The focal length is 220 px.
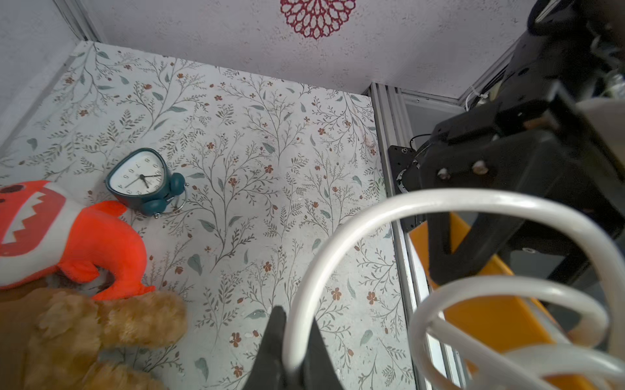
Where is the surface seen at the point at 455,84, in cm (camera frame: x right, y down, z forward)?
(44.7, -28.7, 61.5)

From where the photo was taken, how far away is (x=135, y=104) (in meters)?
0.452

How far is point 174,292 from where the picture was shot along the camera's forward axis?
32.4 centimetres

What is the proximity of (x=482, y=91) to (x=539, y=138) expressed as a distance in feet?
2.255

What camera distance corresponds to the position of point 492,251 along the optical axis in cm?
10.1

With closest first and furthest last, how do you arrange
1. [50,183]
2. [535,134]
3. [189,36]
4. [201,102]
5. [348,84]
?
[535,134]
[50,183]
[201,102]
[189,36]
[348,84]

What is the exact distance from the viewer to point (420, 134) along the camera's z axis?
0.565m

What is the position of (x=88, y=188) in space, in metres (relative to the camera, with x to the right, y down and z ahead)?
(-0.348, -0.006, 0.364)

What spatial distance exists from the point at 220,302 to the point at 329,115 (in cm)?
43.6

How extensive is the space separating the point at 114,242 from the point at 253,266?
18.8cm

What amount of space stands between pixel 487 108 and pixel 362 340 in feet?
1.093

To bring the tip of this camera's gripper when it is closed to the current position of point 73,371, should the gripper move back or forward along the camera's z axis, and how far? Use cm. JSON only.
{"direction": "forward", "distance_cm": 10.8}

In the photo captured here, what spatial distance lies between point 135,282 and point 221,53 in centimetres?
53.7

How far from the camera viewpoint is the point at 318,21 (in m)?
0.503

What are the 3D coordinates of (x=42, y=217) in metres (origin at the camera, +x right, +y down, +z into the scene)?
(-0.300, 0.027, 0.256)

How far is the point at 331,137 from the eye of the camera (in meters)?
0.506

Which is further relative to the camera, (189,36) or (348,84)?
(348,84)

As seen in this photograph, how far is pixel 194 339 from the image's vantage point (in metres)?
0.303

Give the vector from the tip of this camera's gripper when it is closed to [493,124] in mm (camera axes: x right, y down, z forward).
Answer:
(105, -85, 22)

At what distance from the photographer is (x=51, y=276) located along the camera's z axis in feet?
0.975

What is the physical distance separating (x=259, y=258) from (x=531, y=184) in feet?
1.094

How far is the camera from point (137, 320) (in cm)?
25.2

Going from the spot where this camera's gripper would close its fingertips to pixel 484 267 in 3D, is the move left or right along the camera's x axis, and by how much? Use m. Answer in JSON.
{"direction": "right", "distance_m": 0.093}

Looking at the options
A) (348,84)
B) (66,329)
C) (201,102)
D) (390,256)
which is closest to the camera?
(66,329)

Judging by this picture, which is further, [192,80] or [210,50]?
[210,50]

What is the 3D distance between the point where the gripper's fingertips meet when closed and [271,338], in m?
0.029

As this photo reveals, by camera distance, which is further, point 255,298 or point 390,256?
point 390,256
